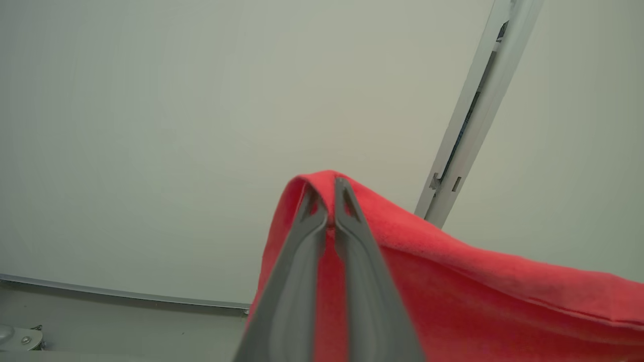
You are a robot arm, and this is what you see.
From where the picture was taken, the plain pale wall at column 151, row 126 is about 17 in away.
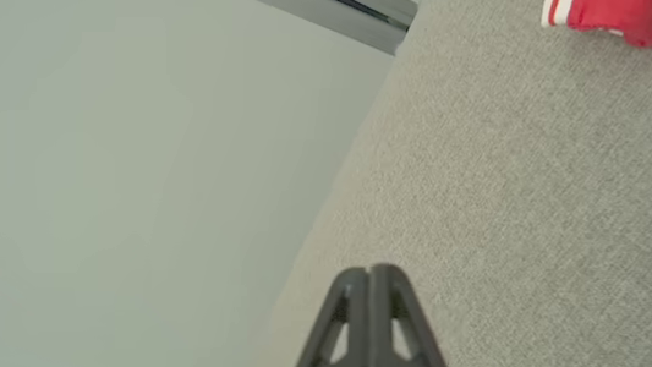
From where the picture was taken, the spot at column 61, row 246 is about 37 in away.
